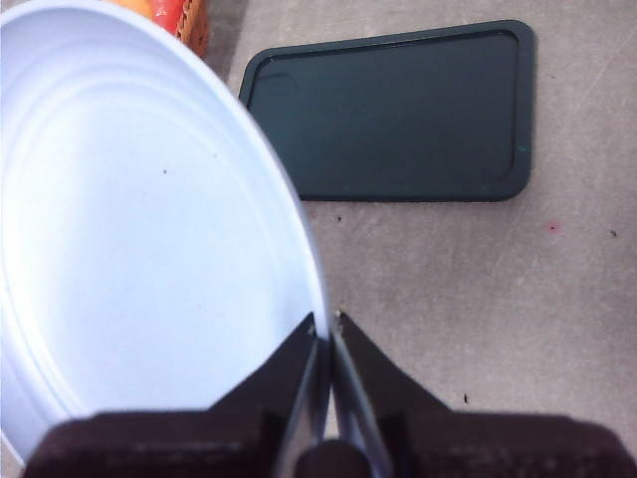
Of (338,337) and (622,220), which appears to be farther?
(622,220)

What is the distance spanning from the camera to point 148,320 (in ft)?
0.568

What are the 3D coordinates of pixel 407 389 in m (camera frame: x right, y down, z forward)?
(0.016, 0.030, 0.087)

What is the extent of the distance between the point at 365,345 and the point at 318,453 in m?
0.038

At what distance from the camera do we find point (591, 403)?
0.276m

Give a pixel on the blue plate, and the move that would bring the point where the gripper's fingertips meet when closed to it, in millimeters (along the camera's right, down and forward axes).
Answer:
(140, 229), offset (-68, -29, 32)

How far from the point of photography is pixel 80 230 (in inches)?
6.94

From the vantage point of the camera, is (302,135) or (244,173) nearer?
(244,173)

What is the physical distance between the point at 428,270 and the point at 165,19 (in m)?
0.359

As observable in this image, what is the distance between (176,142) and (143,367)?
0.297ft

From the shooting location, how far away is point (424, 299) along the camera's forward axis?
0.331 metres

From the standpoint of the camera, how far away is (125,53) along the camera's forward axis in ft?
0.461

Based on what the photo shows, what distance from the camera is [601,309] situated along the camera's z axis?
29.3 cm

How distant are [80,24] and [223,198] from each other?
0.069m

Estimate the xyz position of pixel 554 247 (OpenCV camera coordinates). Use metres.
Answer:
(0.160, 0.007, 0.315)

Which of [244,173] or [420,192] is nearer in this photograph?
[244,173]

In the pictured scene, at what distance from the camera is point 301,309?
139mm

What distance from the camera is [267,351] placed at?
0.152 m
